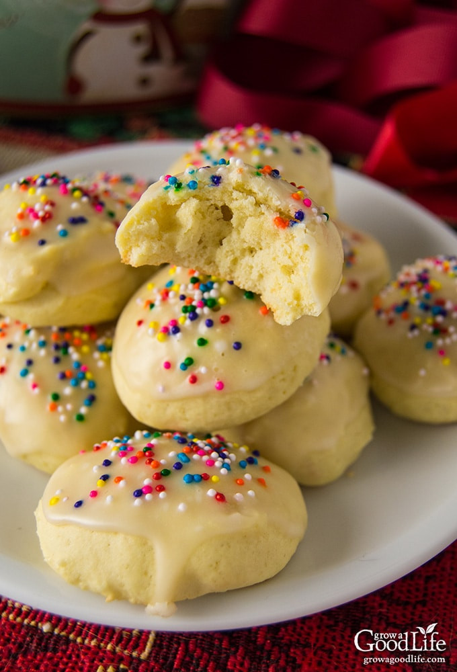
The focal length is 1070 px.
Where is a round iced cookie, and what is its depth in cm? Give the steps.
Position in the image: (169, 519)
Edges: (37, 523), (306, 515)
Span in the image = sqrt((306 - 37)^2 + (523 - 515)^2) = 269 px
Actual span ≈ 5.3 cm
Distance = focal length * actual span / span in the image = 1070 * 5.3 / 269 = 21.1 cm
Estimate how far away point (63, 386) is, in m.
0.242
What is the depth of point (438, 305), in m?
0.259
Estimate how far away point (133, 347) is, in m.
0.233
